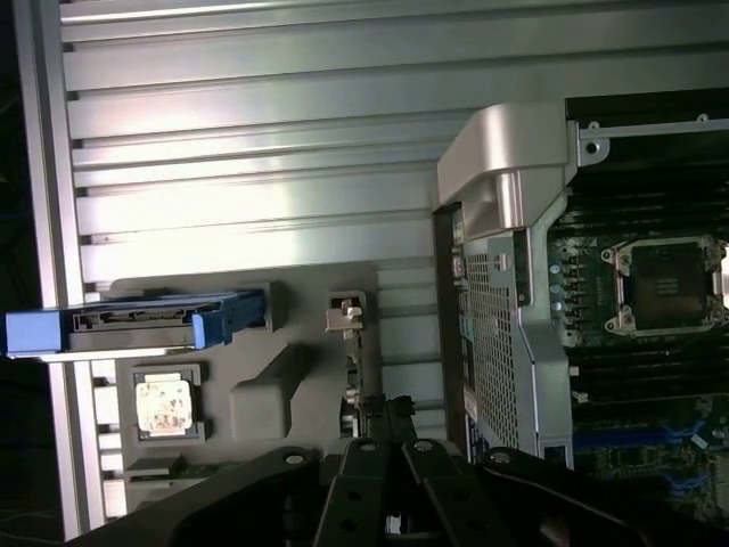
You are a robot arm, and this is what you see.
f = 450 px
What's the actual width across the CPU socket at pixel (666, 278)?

roughly 8.1 cm

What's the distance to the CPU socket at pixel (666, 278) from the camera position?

roughly 34.8 cm

